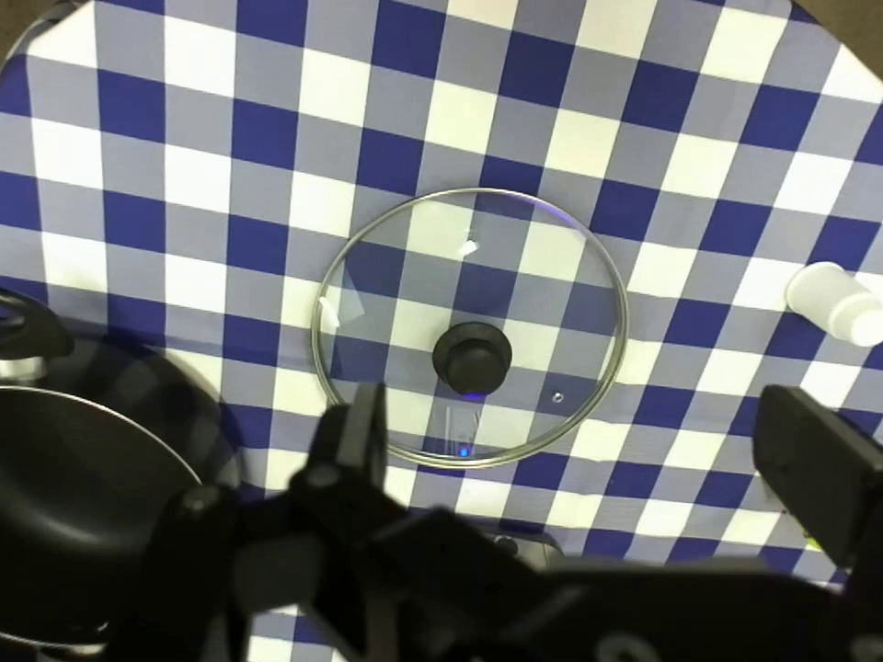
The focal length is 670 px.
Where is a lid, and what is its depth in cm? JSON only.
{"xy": [470, 328], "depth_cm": 49.5}
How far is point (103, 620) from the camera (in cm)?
56.4
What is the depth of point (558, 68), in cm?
44.3
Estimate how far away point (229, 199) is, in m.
0.48
